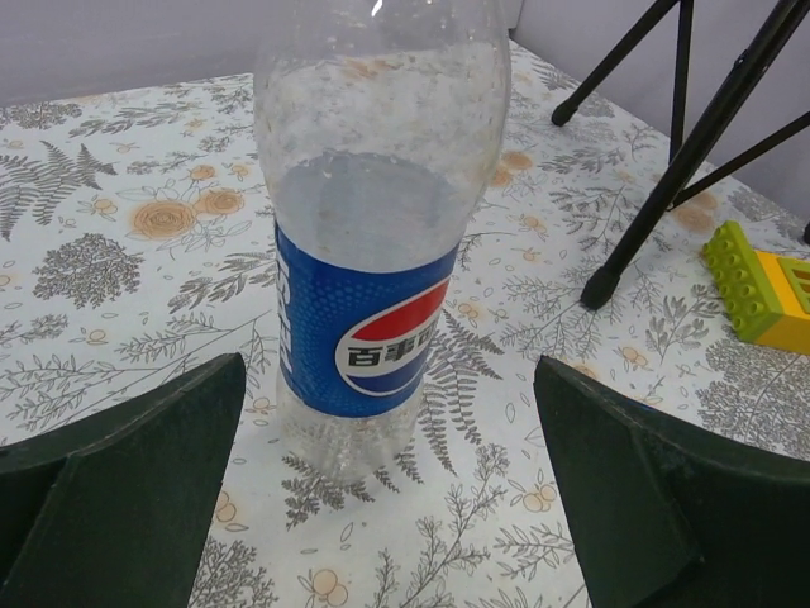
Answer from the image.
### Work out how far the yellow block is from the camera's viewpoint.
About 32.8 centimeters.

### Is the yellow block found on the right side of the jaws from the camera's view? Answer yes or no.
yes

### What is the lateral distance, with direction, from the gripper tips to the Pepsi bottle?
It's 0.8 centimeters to the left.

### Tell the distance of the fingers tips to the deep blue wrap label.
Approximately 1.5 centimeters.

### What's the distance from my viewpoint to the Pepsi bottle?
That's 12.2 centimeters.

